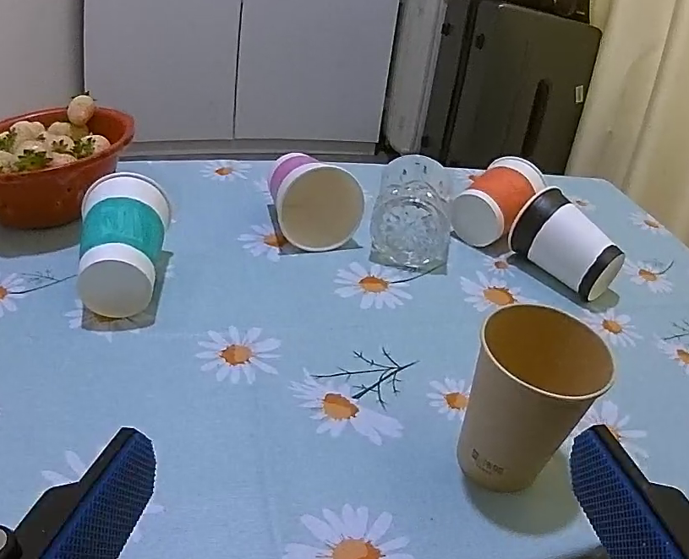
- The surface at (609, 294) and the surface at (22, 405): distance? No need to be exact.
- 486mm
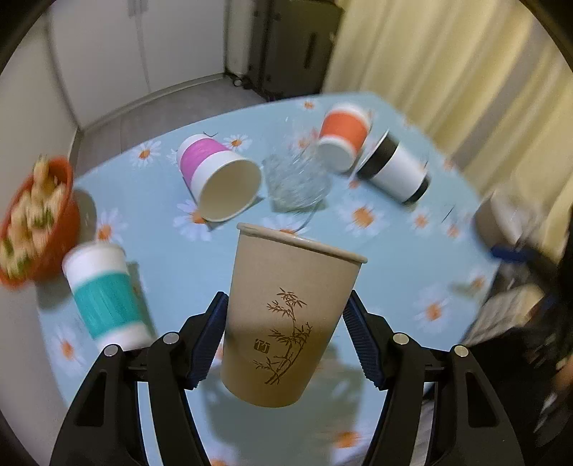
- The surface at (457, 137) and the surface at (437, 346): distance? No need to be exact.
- 900mm
